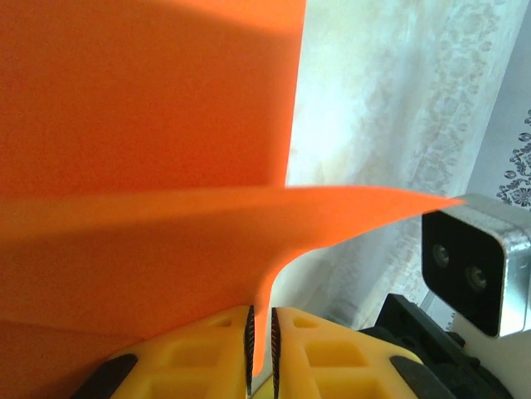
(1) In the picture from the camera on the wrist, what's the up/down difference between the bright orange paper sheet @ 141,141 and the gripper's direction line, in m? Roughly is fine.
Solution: Up: 0.06 m
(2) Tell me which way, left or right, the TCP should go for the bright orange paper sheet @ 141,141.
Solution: Left
